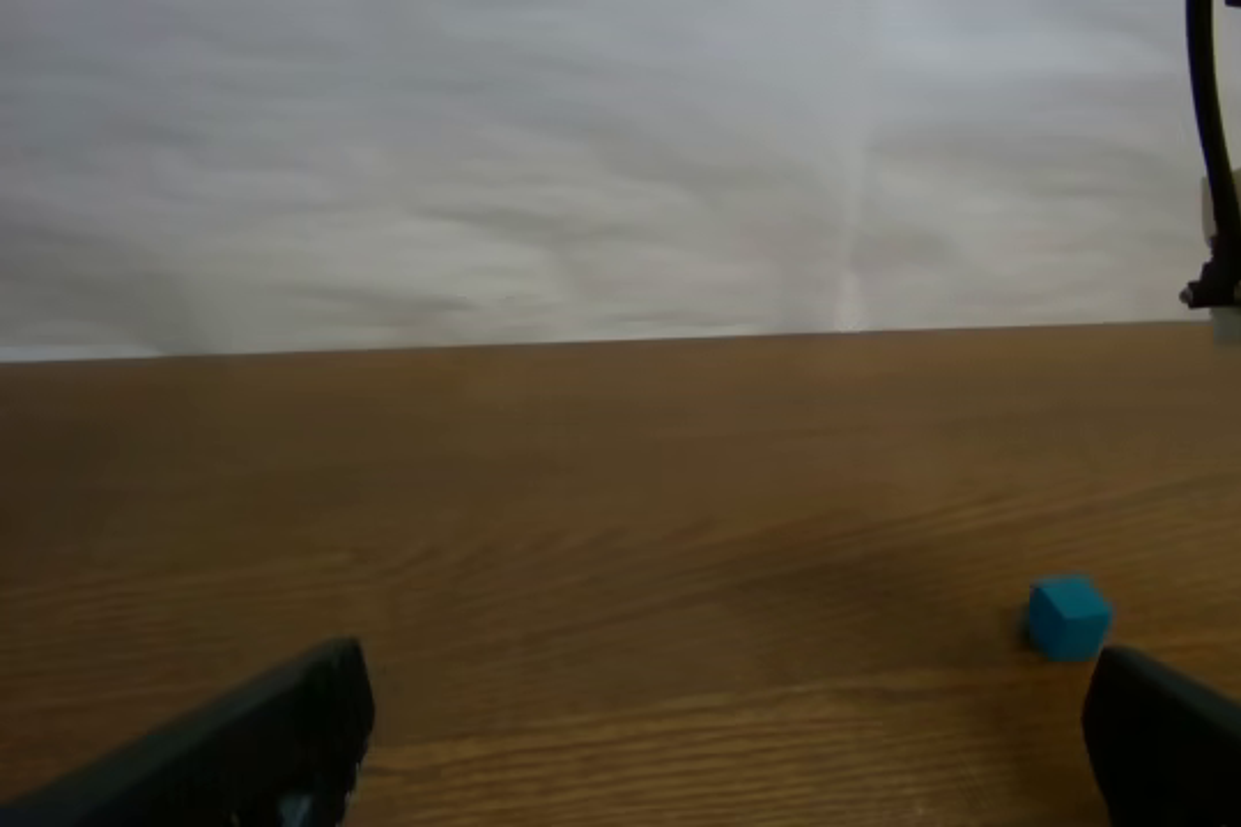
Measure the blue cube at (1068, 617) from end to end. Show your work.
True size: about 3.9 cm
Edges: (1068, 575), (1068, 660)
Size in pixels = 660 - 575 = 85 px
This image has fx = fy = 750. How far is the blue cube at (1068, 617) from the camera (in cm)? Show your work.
Distance = focal length * true size / size in pixels = 750 * 3.9 / 85 = 34.4 cm
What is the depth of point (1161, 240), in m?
0.713
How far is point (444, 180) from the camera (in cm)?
55.9
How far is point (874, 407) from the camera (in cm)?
56.1
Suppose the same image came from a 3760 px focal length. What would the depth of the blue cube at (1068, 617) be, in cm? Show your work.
Distance = focal length * true size / size in pixels = 3760 * 3.9 / 85 = 172.5 cm
